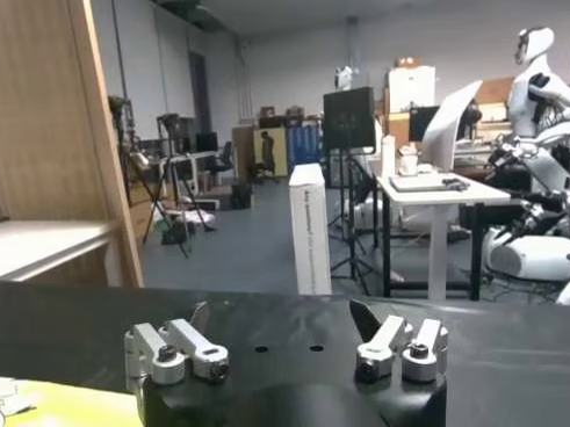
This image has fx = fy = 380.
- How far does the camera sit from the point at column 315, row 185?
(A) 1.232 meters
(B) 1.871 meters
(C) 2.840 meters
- (A)
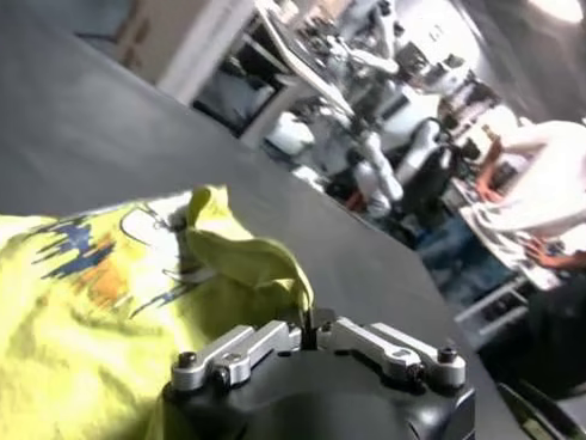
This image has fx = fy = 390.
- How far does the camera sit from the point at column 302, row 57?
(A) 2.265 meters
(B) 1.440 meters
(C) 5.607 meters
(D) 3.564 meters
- (B)
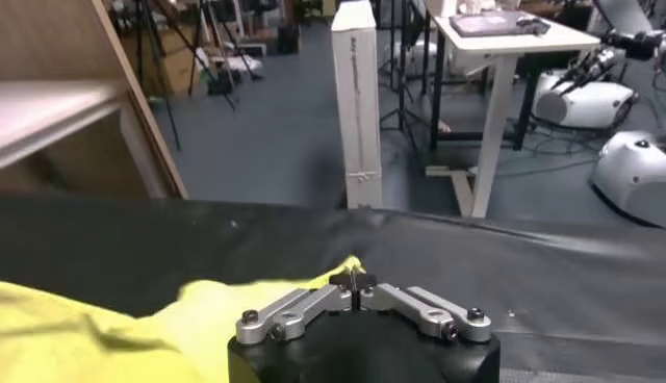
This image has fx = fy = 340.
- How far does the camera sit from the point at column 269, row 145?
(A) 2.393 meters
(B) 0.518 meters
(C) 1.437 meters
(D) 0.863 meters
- (A)
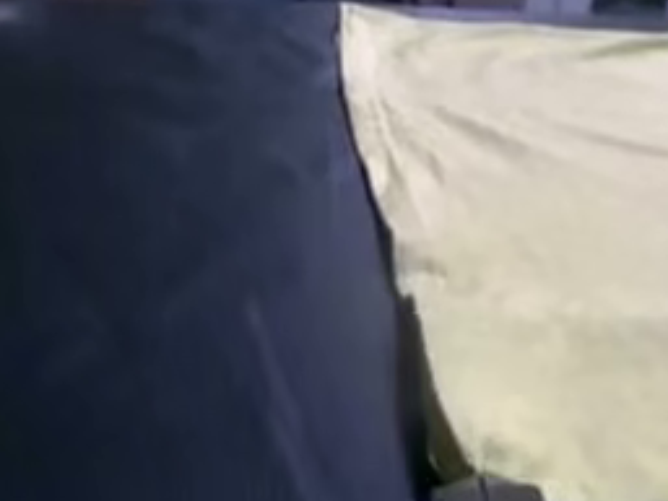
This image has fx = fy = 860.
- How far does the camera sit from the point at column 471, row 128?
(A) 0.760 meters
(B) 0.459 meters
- (B)
